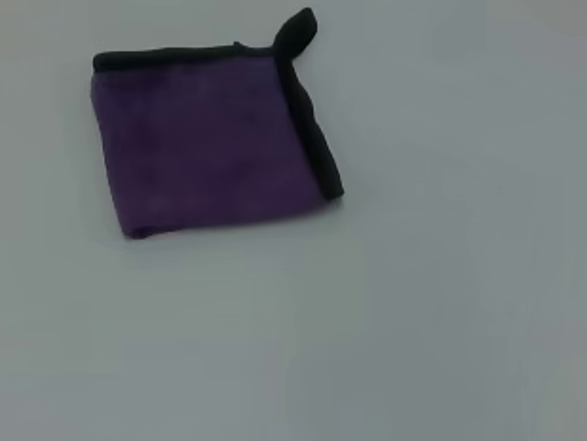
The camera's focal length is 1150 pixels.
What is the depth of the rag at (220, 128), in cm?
59.7
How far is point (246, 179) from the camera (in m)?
0.579
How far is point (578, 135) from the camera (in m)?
0.600
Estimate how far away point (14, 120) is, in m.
0.603
